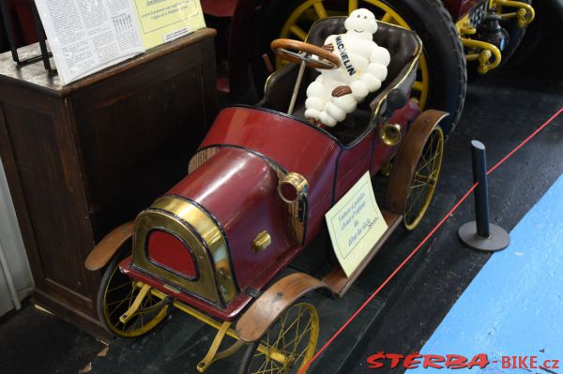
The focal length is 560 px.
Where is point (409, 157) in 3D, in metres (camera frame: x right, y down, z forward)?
(0.50, -0.12, 2.16)

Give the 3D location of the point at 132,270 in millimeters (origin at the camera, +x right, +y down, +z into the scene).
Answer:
(-437, 245, 1642)

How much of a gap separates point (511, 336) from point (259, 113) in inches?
46.9

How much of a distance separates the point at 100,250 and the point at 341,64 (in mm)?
991

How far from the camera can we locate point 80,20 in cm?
149

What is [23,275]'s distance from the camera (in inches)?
82.0

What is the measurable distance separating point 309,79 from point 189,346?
3.94 ft

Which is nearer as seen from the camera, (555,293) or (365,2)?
(555,293)

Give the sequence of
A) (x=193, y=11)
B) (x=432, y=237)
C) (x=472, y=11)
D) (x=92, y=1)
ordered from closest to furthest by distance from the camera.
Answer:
(x=92, y=1), (x=193, y=11), (x=432, y=237), (x=472, y=11)

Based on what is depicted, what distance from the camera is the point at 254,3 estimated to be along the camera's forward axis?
2713 millimetres

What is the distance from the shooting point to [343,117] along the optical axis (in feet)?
6.65

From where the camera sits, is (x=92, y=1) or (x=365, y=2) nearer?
(x=92, y=1)

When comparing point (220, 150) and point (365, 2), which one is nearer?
point (220, 150)

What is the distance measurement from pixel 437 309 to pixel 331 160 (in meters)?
0.78

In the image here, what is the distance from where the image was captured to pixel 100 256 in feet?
5.42

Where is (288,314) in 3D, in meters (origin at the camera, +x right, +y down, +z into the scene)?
(0.02, 0.43, 1.90)

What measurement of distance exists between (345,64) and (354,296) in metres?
0.83

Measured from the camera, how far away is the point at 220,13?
9.61ft

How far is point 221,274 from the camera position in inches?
59.2

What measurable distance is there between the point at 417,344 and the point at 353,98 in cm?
90

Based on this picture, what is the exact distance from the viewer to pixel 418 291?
221 centimetres

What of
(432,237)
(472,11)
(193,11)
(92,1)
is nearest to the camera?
(92,1)

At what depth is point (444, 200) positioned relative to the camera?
260 cm
